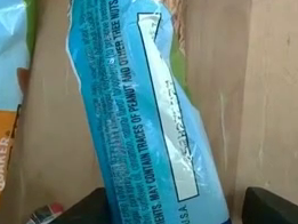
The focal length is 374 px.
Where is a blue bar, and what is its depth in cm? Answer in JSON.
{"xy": [154, 157], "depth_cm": 8.3}
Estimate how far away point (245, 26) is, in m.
0.100
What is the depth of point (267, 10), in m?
0.099
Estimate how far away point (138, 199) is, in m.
0.086
